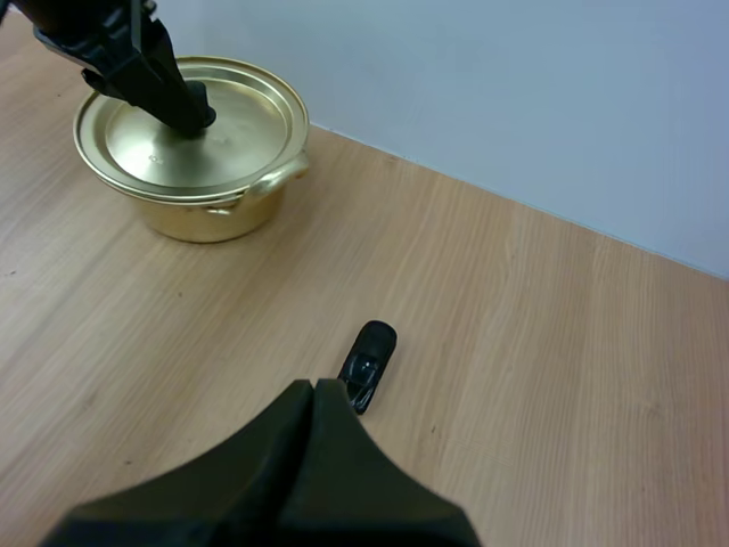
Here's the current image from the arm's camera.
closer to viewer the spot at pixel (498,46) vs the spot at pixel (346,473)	the spot at pixel (346,473)
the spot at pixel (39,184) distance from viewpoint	0.369 m
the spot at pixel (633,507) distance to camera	0.290 m
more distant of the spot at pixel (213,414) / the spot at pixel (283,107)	the spot at pixel (283,107)
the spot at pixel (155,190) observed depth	0.291 m
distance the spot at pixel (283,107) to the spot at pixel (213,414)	0.237 m
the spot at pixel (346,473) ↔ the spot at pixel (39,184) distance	0.422 m
